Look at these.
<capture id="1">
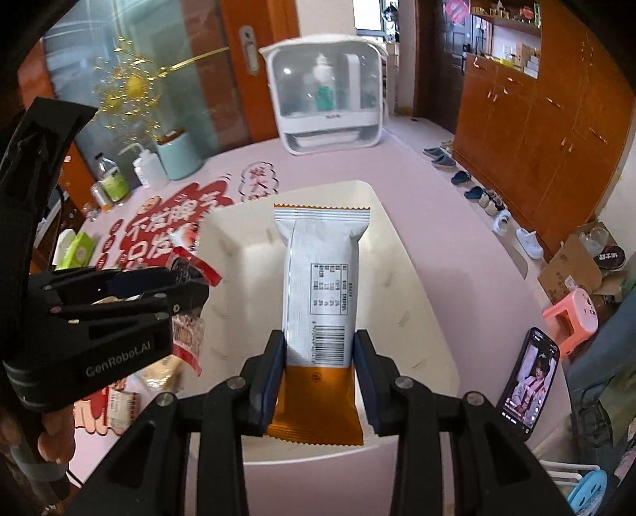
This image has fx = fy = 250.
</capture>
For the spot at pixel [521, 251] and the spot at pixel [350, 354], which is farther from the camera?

The spot at pixel [521, 251]

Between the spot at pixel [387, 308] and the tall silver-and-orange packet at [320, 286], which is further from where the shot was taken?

The spot at pixel [387, 308]

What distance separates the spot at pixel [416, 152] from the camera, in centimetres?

53.2 centimeters

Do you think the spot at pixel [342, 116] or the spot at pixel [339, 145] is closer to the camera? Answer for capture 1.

The spot at pixel [342, 116]

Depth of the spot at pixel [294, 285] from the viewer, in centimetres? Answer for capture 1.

11.7 centimeters

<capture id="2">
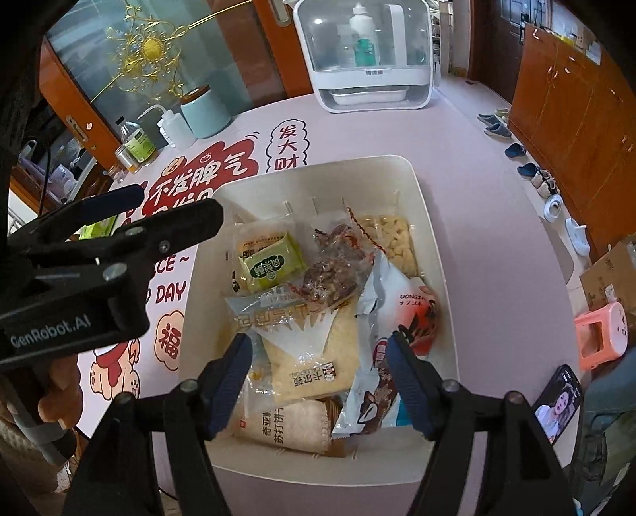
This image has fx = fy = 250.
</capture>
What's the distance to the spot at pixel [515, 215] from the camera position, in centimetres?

27.2 centimeters

